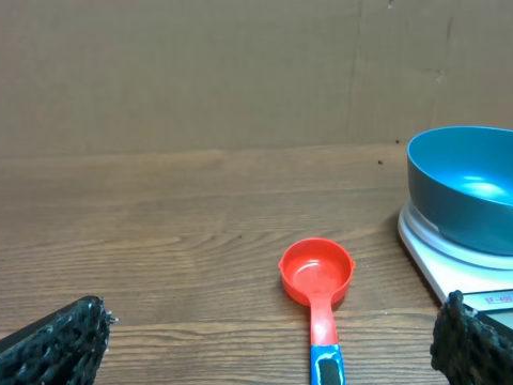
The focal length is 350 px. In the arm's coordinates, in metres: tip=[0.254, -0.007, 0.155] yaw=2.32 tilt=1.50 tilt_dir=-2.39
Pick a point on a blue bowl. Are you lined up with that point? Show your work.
Blue bowl: at (508, 187)
Where the gripper would land if lowered straight down: below the picture
Gap right in the picture ≈ 0.253 m
Gap up in the picture ≈ 0.267 m
Picture right, in the arm's axes = (cos(yaw), sin(yaw)) = (cos(2.32), sin(2.32)) = (-0.681, 0.732)
Picture up, in the arm's axes = (-sin(yaw), cos(yaw)) = (-0.732, -0.681)
Move = gap right × picture right + gap up × picture up = 0.253 × (-0.681, 0.732) + 0.267 × (-0.732, -0.681) = (-0.368, 0.003) m
New position = tip + move = (0.254, -0.007) + (-0.368, 0.003) = (-0.114, -0.004) m
Length of the move = √((-0.368)² + 0.003²) = 0.368 m
Lined up (within 0.02 m)? 0.368 ≥ 0.02, so no
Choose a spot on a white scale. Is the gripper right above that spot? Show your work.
White scale: at (512, 294)
Where the gripper would land if lowered straight down: below the picture
Gap right in the picture ≈ 0.194 m
Gap up in the picture ≈ 0.141 m
Picture right, in the arm's axes = (cos(yaw), sin(yaw)) = (cos(2.32), sin(2.32)) = (-0.681, 0.732)
Picture up, in the arm's axes = (-sin(yaw), cos(yaw)) = (-0.732, -0.681)
Move = gap right × picture right + gap up × picture up = 0.194 × (-0.681, 0.732) + 0.141 × (-0.732, -0.681) = (-0.235, 0.046) m
New position = tip + move = (0.254, -0.007) + (-0.235, 0.046) = (0.019, 0.039) m
Length of the move = √((-0.235)² + 0.046²) = 0.239 m
Lined up (within 0.02 m)? 0.239 ≥ 0.02, so no
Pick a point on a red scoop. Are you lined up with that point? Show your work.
Red scoop: at (315, 268)
Where the gripper would land if lowered straight down: below the picture
Gap right in the picture ≈ 0.035 m
Gap up in the picture ≈ 0.182 m
Picture right, in the arm's axes = (cos(yaw), sin(yaw)) = (cos(2.32), sin(2.32)) = (-0.681, 0.732)
Picture up, in the arm's axes = (-sin(yaw), cos(yaw)) = (-0.732, -0.681)
Move = gap right × picture right + gap up × picture up = 0.035 × (-0.681, 0.732) + 0.182 × (-0.732, -0.681) = (-0.157, -0.098) m
New position = tip + move = (0.254, -0.007) + (-0.157, -0.098) = (0.097, -0.105) m
Length of the move = √((-0.157)² + (-0.098)²) = 0.185 m
Lined up (within 0.02 m)? 0.185 ≥ 0.02, so no
